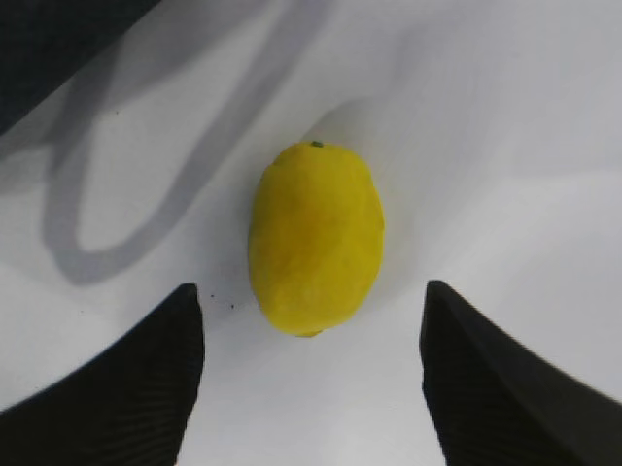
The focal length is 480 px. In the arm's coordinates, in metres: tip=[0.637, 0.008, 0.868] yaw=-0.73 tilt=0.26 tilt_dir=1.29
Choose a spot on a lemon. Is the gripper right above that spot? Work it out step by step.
Lemon: pixel (316, 238)
Going straight down, the gripper lands at: (320, 265)
Error right in the image ~ -0.002 m
Error up in the image ~ 0.009 m
Image right, in the arm's axes = (cos(yaw), sin(yaw)) = (cos(-0.73), sin(-0.73)) = (0.745, -0.667)
Image up, in the arm's axes = (-sin(yaw), cos(yaw)) = (0.667, 0.745)
Move = error right * image right + error up * image up = -0.002 * (0.745, -0.667) + 0.009 * (0.667, 0.745) = (0.005, 0.008) m
New position = tip + move = (0.637, 0.008) + (0.005, 0.008) = (0.642, 0.016) m
Length of the move = sqrt(0.005**2 + 0.008**2) = 0.009 m
Lined up (within 0.02 m)? 0.009 < 0.02, so yes
